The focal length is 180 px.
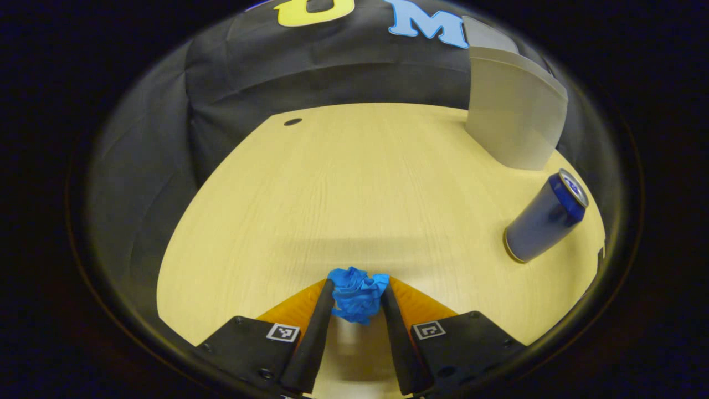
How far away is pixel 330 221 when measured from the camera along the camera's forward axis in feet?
0.790

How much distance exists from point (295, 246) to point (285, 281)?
5.5 cm

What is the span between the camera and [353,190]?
28.0 centimetres

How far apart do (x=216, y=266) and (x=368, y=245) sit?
0.762 feet

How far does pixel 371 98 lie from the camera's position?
2.321ft

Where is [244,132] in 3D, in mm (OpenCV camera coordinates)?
(-623, -457, 796)

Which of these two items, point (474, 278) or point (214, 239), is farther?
point (214, 239)

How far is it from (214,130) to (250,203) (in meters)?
0.929

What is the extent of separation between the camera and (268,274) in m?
0.190

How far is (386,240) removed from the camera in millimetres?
212

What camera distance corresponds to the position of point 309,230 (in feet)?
0.765

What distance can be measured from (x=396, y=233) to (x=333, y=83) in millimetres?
812

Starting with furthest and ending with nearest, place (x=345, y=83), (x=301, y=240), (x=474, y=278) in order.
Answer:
(x=345, y=83), (x=301, y=240), (x=474, y=278)

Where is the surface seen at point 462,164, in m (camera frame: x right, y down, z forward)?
(0.222, -0.089, 0.305)

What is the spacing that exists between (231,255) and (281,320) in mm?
199

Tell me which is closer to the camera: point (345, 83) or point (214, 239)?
point (214, 239)

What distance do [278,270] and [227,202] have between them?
0.210 m

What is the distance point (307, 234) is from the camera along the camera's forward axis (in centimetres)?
22.9

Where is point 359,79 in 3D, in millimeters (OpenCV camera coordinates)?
(25, -648, 630)

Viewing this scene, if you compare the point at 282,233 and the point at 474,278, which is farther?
the point at 282,233

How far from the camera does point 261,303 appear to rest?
159 mm

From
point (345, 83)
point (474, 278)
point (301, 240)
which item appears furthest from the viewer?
point (345, 83)

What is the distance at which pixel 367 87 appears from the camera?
66.2 cm
